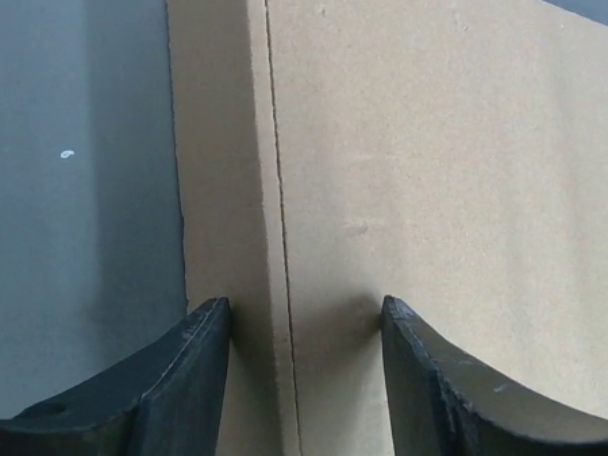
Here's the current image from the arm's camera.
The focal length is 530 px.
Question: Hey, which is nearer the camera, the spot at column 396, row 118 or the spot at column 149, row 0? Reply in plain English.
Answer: When the spot at column 396, row 118 and the spot at column 149, row 0 are compared by distance to the camera, the closer is the spot at column 396, row 118.

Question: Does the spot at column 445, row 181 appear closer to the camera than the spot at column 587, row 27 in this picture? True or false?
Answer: true

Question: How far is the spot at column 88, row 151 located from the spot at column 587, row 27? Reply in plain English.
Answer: The spot at column 88, row 151 and the spot at column 587, row 27 sit about 0.212 metres from each other.

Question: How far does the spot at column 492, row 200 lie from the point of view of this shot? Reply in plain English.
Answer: The distance from the camera to the spot at column 492, row 200 is 0.182 metres.

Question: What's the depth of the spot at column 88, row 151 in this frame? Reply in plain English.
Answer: The depth of the spot at column 88, row 151 is 0.169 metres.

